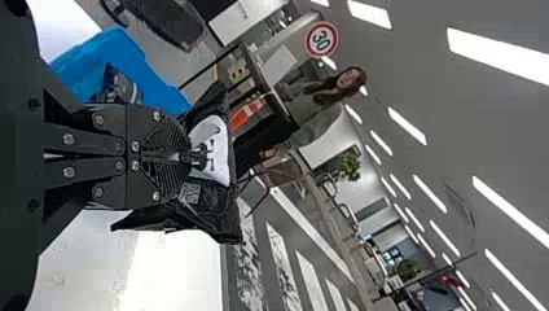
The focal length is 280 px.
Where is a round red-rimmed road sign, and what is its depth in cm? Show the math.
Pixel: (323, 35)
Edges: (322, 22), (322, 56)
Span in pixels = 56 − 22 = 34 px
Real span ≈ 40.5 cm
Distance = focal length × real span ÷ span in pixels = 280 × 40.5 ÷ 34 = 333.5 cm
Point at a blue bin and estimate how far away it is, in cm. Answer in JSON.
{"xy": [112, 48], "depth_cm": 54.9}
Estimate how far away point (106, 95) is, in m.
0.461
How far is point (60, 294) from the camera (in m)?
0.272
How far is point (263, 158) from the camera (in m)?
2.104
